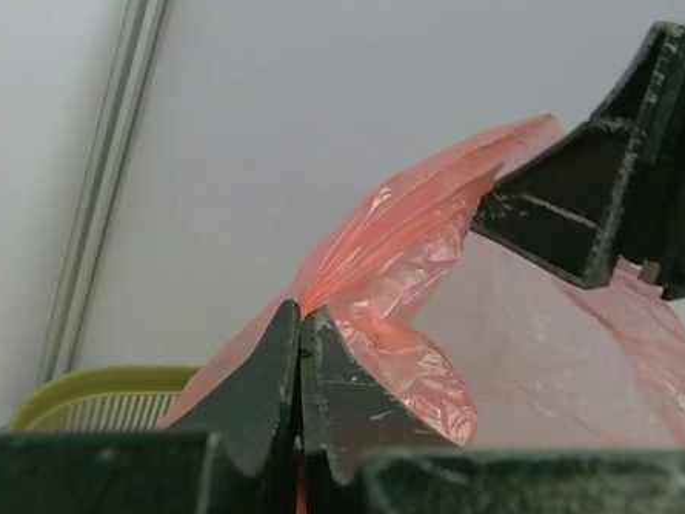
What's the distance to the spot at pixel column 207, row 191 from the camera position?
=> 67.1 centimeters
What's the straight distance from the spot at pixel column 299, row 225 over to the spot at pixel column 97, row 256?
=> 23.8 centimeters
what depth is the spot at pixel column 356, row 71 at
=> 59.9 centimeters
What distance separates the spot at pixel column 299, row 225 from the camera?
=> 65.4 centimeters
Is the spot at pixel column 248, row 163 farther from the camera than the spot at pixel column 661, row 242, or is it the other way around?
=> the spot at pixel column 248, row 163
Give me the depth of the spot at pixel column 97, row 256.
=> 71.8 centimeters
